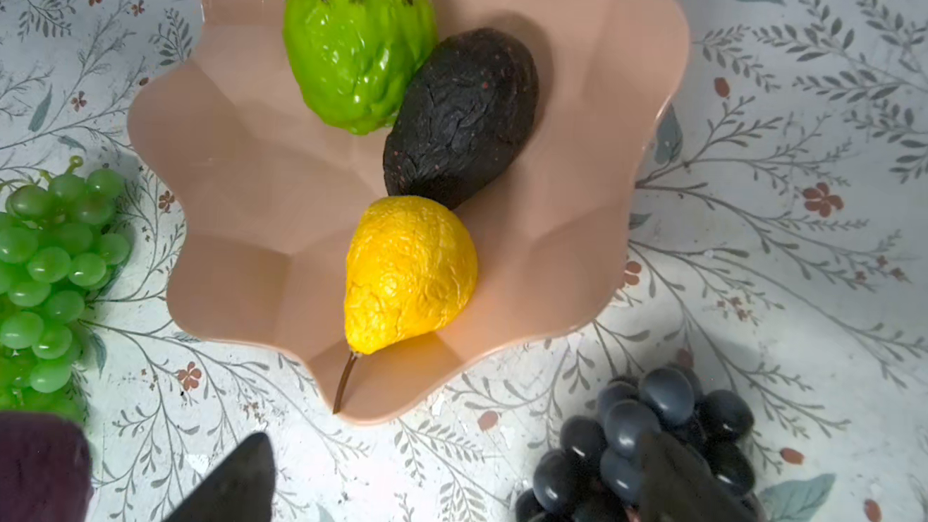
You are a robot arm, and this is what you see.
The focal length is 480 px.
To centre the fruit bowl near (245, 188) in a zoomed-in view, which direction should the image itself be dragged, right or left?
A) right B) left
A)
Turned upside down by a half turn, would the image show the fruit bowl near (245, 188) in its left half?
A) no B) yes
A)
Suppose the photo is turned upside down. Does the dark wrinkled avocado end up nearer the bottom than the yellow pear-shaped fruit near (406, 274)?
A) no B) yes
B)
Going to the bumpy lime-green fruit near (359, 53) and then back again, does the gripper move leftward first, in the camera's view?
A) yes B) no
A)
